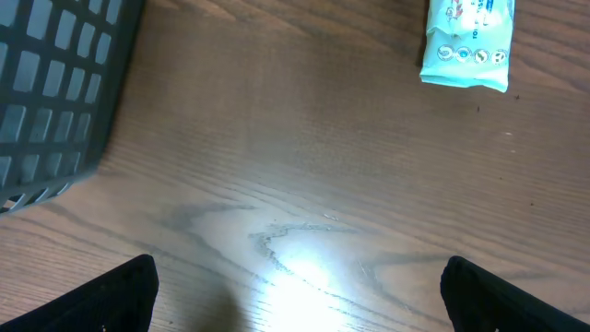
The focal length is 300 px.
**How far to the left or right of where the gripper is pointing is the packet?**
15.1 cm right

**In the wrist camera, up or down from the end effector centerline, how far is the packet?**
6.8 cm up

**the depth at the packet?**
approximately 25.7 cm

